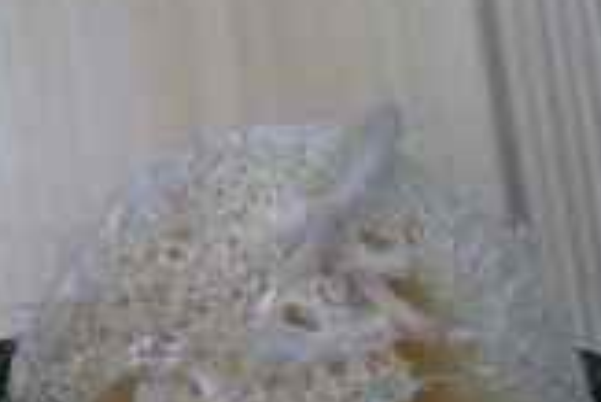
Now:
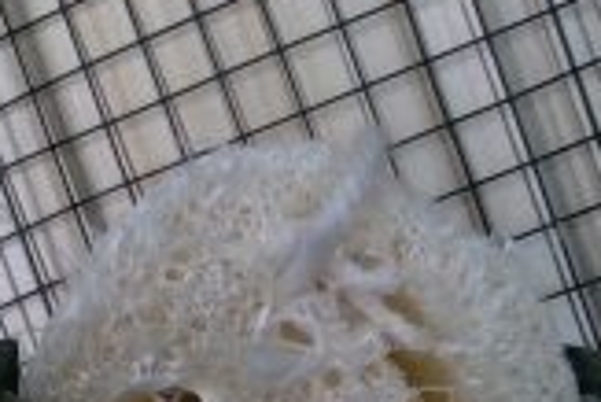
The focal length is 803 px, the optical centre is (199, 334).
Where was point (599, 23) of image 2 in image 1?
out of view
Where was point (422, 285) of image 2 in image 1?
moved
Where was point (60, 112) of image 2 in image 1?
out of view
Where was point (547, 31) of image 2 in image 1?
out of view
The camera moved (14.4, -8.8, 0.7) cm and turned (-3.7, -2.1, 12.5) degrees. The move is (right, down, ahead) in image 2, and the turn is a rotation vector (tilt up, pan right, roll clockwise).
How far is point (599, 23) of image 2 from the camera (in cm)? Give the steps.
Match in image 1: out of view, so can't triangulate
Depth ~ 15.4 cm
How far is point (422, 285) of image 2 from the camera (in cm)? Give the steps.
Match in image 1: it moved, so can't triangulate
Depth ~ 7.1 cm
